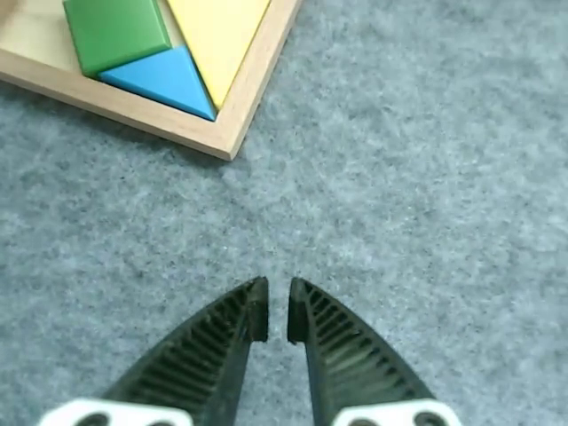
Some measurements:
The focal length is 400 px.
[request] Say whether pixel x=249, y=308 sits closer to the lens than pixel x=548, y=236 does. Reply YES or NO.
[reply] YES
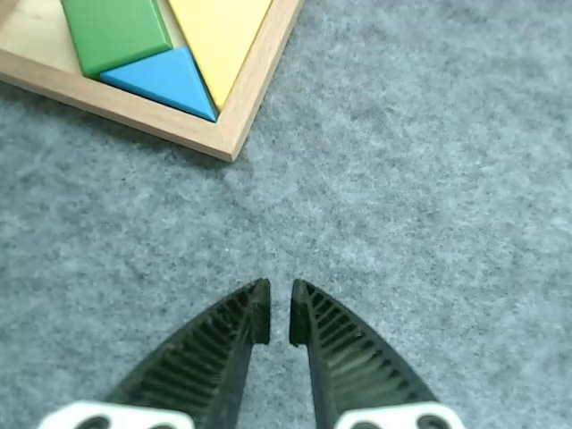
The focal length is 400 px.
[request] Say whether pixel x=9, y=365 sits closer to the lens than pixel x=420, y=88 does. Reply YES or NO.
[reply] YES
